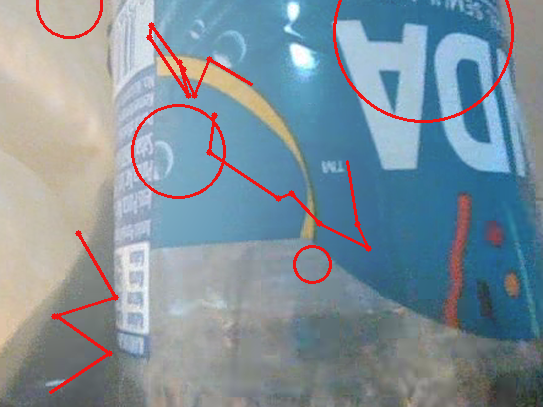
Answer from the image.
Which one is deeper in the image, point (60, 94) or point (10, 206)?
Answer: point (60, 94)
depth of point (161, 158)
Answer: 6.3 centimeters
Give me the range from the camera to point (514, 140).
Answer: 6.6 centimeters
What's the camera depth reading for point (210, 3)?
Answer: 6.2 centimeters
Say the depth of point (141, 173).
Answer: 6.5 centimeters
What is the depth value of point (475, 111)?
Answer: 6.2 centimeters
